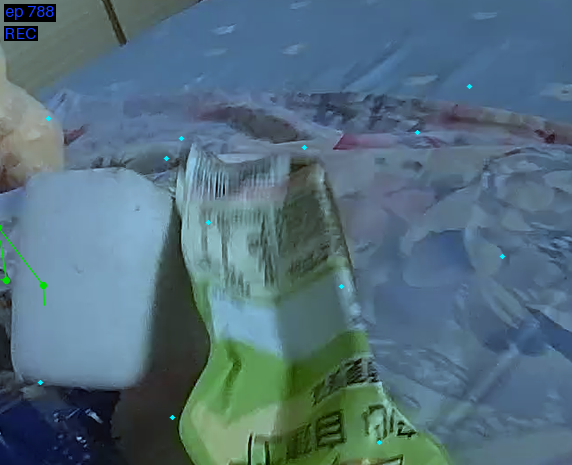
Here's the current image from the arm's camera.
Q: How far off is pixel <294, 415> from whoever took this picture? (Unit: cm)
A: About 11 centimetres.
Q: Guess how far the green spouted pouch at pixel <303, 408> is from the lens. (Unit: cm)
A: About 11 centimetres.
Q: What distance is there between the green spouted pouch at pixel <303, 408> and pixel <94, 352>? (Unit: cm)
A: About 5 centimetres.
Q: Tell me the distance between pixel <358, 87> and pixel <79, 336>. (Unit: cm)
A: About 50 centimetres.
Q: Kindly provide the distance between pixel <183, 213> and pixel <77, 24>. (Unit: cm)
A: About 186 centimetres.
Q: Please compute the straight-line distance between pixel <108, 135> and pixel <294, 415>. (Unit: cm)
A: About 51 centimetres.
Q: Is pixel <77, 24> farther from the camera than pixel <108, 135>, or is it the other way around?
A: Pixel <77, 24>.
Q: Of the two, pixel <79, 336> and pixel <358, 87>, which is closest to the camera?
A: Pixel <79, 336>.
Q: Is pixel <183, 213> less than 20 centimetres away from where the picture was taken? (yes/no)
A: Yes.
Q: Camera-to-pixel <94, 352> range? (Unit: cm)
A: About 11 centimetres.
